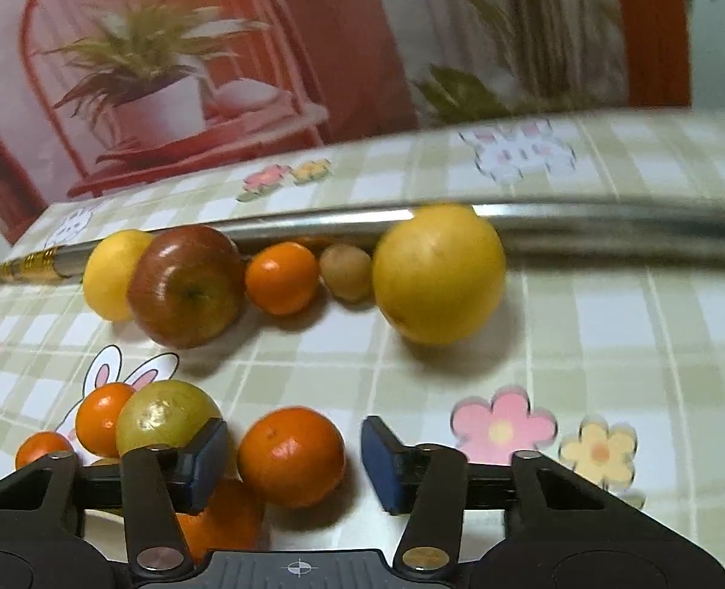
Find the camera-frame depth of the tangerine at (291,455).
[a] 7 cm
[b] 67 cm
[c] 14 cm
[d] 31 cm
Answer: c
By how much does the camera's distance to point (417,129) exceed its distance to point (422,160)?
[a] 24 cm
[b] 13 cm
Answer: a
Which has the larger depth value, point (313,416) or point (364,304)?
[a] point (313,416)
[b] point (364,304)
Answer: b
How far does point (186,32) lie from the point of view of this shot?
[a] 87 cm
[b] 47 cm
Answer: b
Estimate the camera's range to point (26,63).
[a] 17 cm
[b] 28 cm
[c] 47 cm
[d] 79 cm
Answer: c
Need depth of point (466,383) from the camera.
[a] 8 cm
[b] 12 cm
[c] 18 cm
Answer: c
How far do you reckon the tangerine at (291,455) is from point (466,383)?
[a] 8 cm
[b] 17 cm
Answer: a
